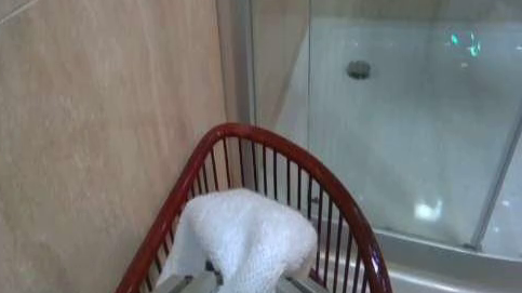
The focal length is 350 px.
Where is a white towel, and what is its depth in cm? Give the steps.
Location: (255, 239)
Edge pixels: (179, 227), (301, 275)
Size in the image = √((301 − 179)² + (275 − 227)²) = 131 px
Real size ≈ 6.6 cm
Depth = focal length × real size ÷ size in the image = 350 × 6.6 ÷ 131 = 17.6 cm
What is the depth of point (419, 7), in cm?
43.4
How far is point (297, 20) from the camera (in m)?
0.496
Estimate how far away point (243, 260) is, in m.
0.161
